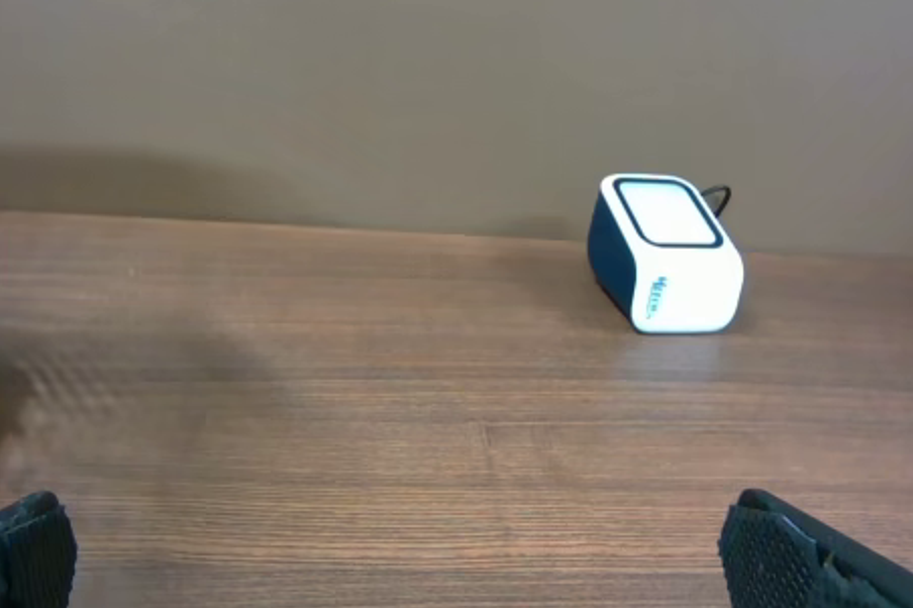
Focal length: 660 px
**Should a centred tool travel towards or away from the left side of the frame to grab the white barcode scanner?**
away from

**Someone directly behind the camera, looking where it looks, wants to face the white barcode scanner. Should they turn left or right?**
right

